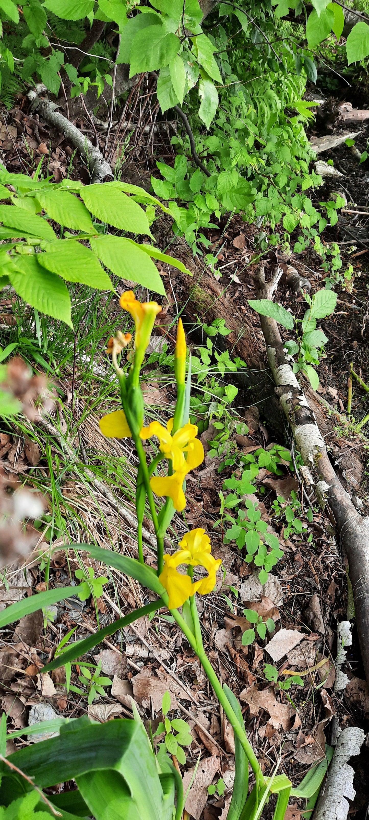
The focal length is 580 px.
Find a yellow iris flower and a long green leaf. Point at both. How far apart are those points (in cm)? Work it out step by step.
Yellow iris flower: at (193, 558), depth ~ 62.8 cm
Long green leaf: at (100, 636), depth ~ 63.2 cm
Gap in the image plane ~ 13.2 cm
Depth gap = 63.2 - 62.8 = 0.4 cm
Distance = sqrt(gap in the image plane**2 + depth gap**2) = sqrt(13.2**2 + 0.4**2) = 13.2 cm
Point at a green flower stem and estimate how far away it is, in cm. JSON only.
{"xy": [218, 687], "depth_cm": 64.5}
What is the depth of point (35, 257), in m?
0.696
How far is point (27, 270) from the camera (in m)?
0.680
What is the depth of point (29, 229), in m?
0.729
